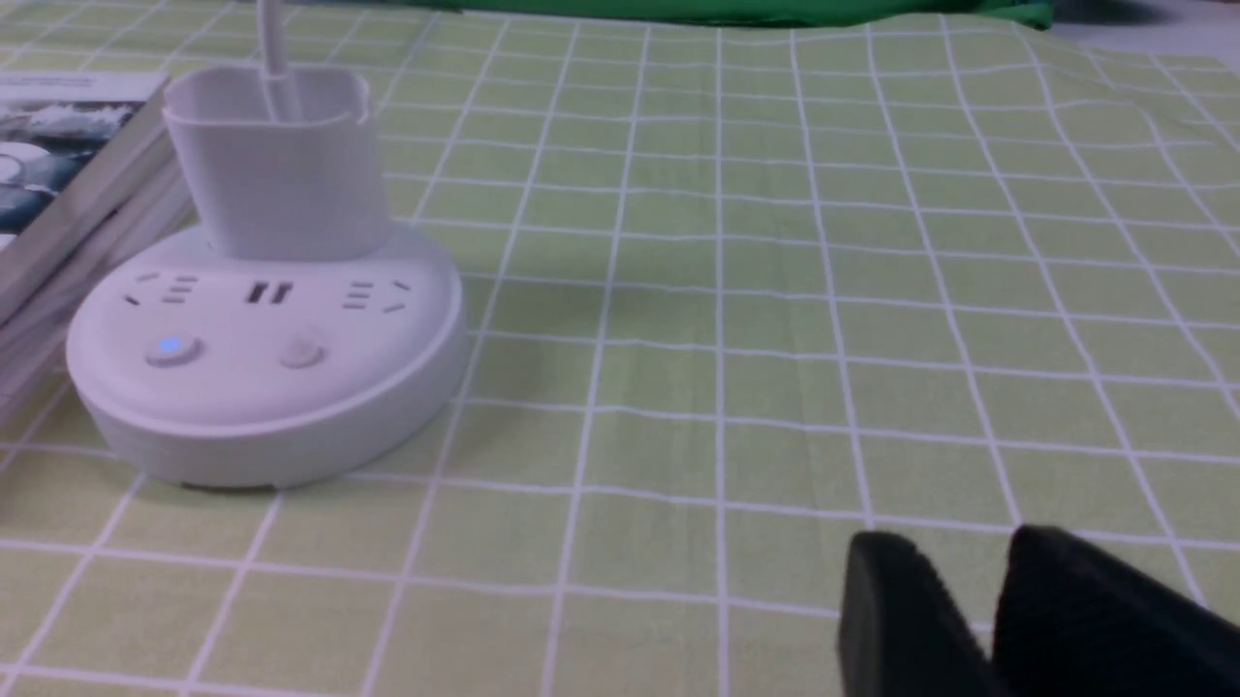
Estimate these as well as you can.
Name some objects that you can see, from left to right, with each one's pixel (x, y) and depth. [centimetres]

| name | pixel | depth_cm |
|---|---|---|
| book | [75, 146] | 37.4 |
| white power strip | [300, 332] | 30.3 |

